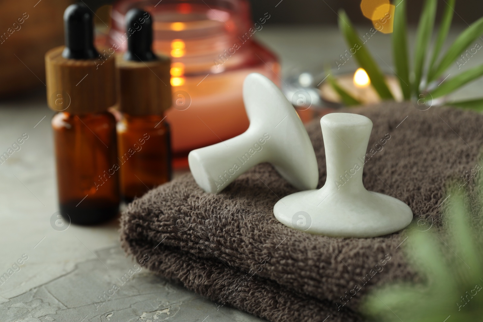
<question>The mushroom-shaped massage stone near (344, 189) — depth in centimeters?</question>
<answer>approximately 29.2 cm</answer>
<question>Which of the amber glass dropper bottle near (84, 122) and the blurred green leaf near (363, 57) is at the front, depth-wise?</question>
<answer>the amber glass dropper bottle</answer>
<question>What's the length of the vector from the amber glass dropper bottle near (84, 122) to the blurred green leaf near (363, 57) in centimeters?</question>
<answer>approximately 16.9 cm</answer>
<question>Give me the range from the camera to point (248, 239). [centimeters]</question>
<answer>approximately 28.5 cm</answer>
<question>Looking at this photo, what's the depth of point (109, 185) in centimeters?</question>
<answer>approximately 36.2 cm</answer>
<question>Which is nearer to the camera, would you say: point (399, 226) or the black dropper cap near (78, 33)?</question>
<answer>point (399, 226)</answer>
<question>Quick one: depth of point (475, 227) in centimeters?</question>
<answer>approximately 28.5 cm</answer>
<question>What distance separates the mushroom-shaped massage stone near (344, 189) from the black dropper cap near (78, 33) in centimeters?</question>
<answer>approximately 13.8 cm</answer>
